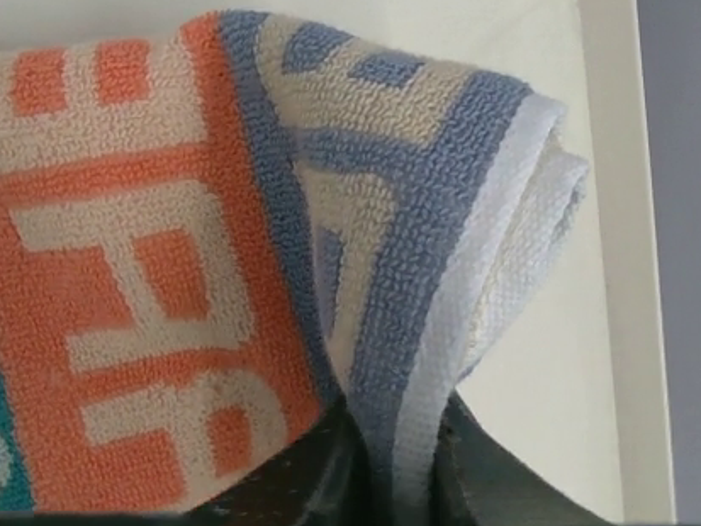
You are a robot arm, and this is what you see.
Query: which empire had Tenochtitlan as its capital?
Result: Tenochtitlan was the capital of the Aztec Empire.
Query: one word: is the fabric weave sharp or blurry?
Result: Sharp
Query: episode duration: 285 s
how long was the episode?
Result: 285 s
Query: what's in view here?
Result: A folded terry towel with letters on it, a pale tray-like surface with a raised edge, and dark gripper fingers.
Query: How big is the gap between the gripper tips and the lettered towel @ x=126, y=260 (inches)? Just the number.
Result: 2.7
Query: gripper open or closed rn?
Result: It looks closed, with the fabric pinched between its fingers.
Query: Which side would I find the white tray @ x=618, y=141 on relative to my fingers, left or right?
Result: right
